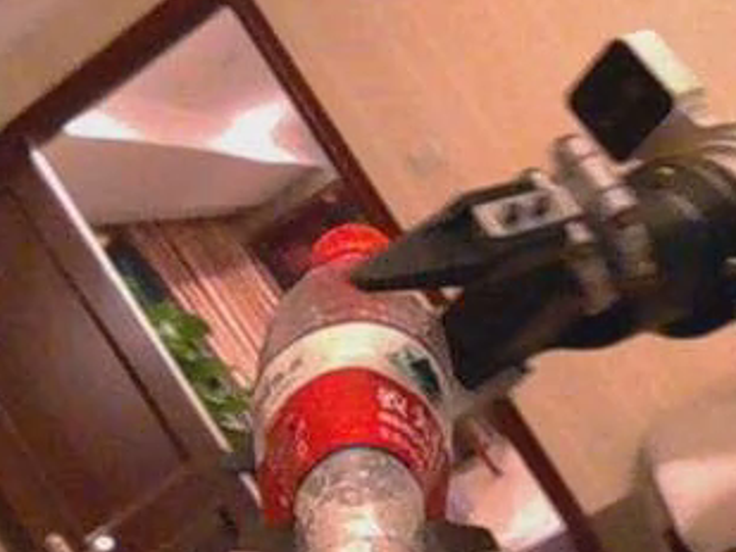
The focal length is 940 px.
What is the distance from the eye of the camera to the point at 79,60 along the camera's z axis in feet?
8.752

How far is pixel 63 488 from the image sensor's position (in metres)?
2.163

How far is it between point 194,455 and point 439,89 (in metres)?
1.205

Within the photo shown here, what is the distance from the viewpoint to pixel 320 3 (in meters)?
2.548

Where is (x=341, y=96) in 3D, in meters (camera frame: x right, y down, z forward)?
(-0.075, -0.482, 2.568)

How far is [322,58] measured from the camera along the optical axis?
256.8 cm

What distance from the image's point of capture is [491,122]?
2492 millimetres

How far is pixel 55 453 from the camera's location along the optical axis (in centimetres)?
220.6

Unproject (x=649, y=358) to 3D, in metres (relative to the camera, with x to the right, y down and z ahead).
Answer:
(0.734, 0.219, 2.496)

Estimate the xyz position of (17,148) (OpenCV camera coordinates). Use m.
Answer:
(-1.018, -0.368, 2.692)

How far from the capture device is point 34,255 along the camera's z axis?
2524mm

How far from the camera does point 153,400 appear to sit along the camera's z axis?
2568mm

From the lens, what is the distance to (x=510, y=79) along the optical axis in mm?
2480
